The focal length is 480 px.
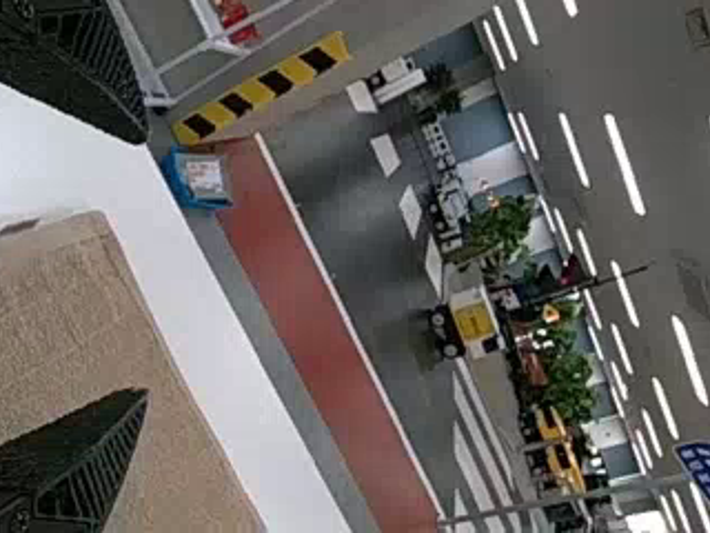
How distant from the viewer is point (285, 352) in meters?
2.183

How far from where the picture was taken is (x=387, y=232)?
17.292 feet

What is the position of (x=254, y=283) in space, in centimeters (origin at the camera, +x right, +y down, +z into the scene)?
(-45.9, 7.6, 216.7)

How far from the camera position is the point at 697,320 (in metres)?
5.351

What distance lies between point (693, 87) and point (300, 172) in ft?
9.613

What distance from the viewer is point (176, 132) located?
197.7 centimetres

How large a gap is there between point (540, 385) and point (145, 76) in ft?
31.554

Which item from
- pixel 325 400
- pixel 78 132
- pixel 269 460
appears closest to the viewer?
pixel 78 132

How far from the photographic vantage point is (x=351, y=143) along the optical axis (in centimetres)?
536.7

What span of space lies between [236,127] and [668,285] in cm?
570.3

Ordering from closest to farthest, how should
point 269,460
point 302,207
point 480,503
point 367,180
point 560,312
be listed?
point 269,460
point 302,207
point 480,503
point 367,180
point 560,312

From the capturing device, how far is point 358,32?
5.770ft

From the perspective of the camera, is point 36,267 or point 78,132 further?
point 78,132

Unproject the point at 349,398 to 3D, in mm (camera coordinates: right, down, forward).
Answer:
(-34, 731, 2661)

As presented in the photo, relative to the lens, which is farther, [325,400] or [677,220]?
[677,220]

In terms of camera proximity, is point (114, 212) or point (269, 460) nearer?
point (114, 212)

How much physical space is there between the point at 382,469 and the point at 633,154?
14.874 ft

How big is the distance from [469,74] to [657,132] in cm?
771.5

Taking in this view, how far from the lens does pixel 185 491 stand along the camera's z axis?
0.298 meters

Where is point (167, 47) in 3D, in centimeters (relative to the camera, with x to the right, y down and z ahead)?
(-74.4, -86.7, 186.6)

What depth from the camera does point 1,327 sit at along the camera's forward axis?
227mm

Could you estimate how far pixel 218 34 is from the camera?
1470 millimetres

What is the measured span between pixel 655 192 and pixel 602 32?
1.724 metres
